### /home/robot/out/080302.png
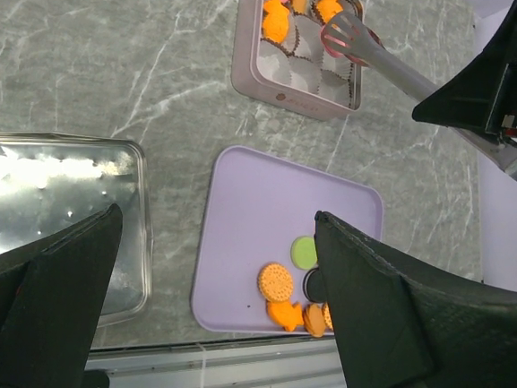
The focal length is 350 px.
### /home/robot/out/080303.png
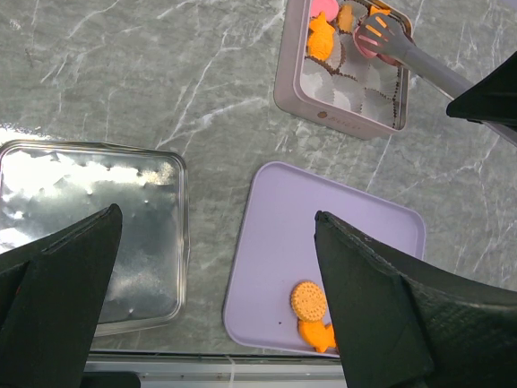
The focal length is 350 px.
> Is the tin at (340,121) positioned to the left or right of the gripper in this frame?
right
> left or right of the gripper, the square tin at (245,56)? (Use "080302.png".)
right
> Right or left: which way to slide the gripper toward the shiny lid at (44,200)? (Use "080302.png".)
left
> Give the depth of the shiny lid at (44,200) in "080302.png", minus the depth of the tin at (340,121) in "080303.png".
-139 mm
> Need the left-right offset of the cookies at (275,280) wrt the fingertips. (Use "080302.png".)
60 mm to the right
